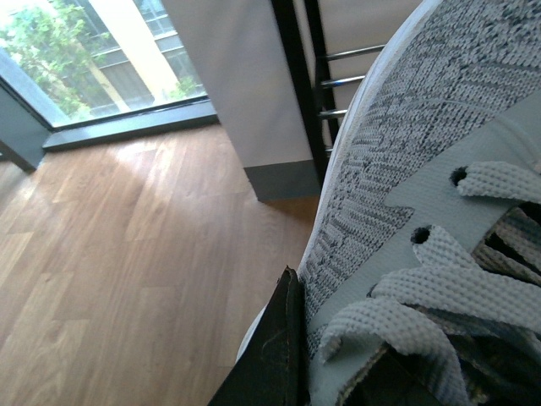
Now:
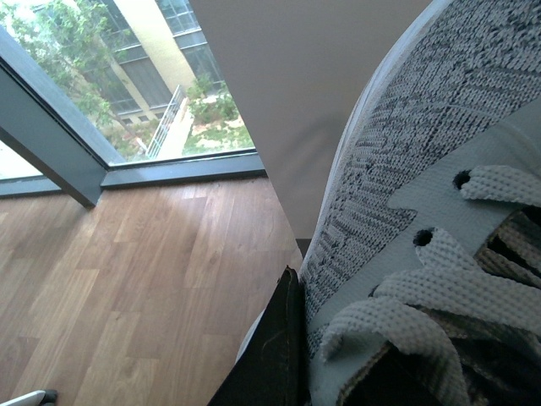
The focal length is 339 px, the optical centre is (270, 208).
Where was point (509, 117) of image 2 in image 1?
moved
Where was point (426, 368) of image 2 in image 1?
on the gripper
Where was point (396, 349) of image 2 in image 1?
on the gripper
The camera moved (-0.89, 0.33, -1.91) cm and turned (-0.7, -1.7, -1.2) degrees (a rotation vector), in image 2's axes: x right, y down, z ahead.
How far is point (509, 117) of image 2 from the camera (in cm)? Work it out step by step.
Match in image 1: it moved, so can't triangulate
Estimated depth ~ 6.8 cm
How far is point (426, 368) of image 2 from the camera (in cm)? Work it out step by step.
Match in image 1: it moves with the camera, so can't triangulate
Estimated depth ~ 6.2 cm
